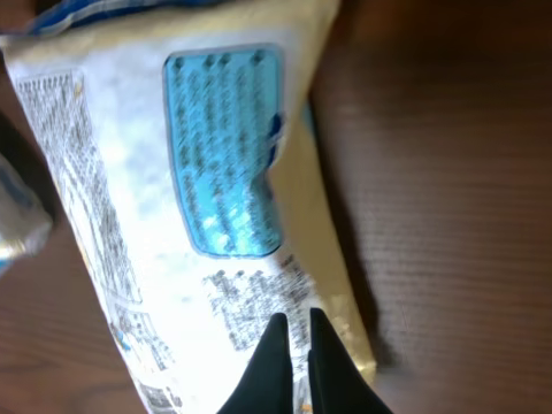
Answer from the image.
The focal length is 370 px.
In this picture, how far from the camera is the spot at (453, 156)? 13.6 centimeters
distance camera the spot at (254, 94) 9.6 centimeters
How far does the spot at (269, 177) lie from the point of view of this shot? 10.4 centimeters
does the spot at (62, 51) sit closer to the lens than the spot at (516, 342) does
Answer yes or no. yes
From this vantage point, how far off is the spot at (145, 273)? 13.1 centimeters
Next, the distance between the spot at (254, 94) and the spot at (269, 177). 2.2 centimeters
Kindly provide the distance between the spot at (516, 342) and the spot at (6, 50). 22.7 centimeters
Depth of the spot at (6, 50) from the viewer? 12.5 centimeters
